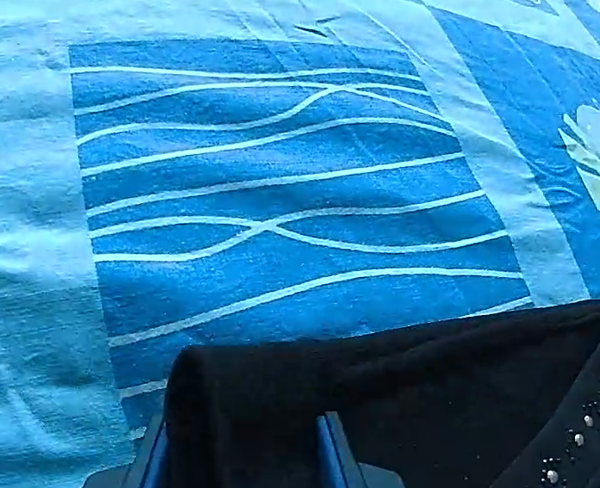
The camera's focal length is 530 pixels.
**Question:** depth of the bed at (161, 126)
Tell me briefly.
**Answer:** Looking through the camera, the bed at (161, 126) is about 15.8 cm away.

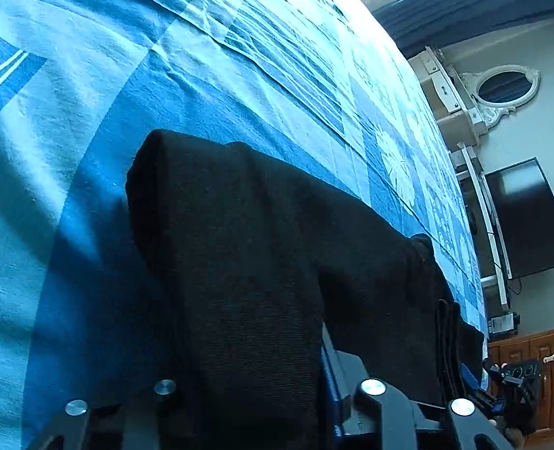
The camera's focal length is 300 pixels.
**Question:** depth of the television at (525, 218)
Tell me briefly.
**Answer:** Looking through the camera, the television at (525, 218) is about 156.0 cm away.

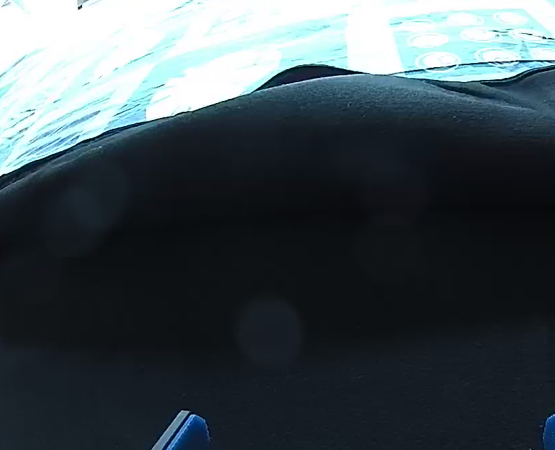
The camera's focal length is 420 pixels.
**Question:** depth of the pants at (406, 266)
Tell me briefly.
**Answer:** Looking through the camera, the pants at (406, 266) is about 15.3 cm away.

